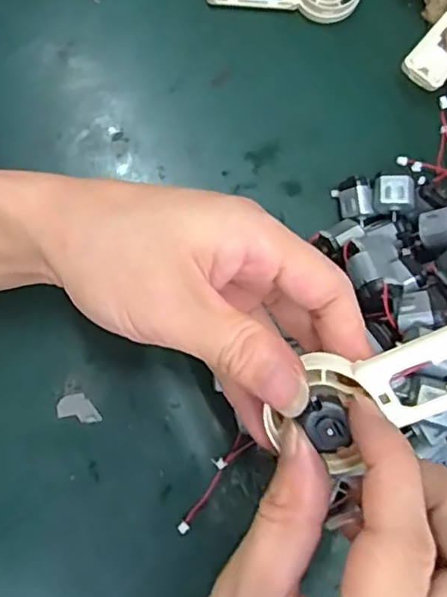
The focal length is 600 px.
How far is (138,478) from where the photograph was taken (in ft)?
1.049

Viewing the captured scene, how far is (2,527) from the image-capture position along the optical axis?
0.310 metres

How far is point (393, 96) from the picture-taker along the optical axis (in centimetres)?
35.7

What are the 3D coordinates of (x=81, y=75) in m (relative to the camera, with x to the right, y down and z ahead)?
(-0.087, -0.137, 0.349)

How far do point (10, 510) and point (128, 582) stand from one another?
0.068m

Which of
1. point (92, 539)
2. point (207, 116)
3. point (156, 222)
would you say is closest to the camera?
point (156, 222)

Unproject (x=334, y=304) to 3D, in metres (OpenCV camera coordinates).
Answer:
(0.039, 0.001, 0.226)

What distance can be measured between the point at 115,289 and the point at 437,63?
0.246 metres

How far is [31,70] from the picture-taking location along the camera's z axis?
0.347 meters

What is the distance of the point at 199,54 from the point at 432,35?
13.6 centimetres

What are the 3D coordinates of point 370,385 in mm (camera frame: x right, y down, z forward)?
(48, 28, 213)

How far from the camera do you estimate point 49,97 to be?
0.345 metres

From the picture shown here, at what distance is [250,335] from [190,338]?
0.021 m

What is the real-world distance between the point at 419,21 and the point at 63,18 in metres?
0.225

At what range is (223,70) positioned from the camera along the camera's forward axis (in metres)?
0.355

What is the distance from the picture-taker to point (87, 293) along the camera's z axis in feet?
0.697

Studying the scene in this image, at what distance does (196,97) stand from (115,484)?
0.724 ft

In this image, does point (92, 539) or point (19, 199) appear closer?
point (19, 199)

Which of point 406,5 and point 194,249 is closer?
point 194,249

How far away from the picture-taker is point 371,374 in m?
0.213

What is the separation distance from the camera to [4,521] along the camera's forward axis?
0.311 meters

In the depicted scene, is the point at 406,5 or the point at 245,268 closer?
the point at 245,268

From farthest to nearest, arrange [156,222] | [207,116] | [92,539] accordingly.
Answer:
[207,116] > [92,539] > [156,222]
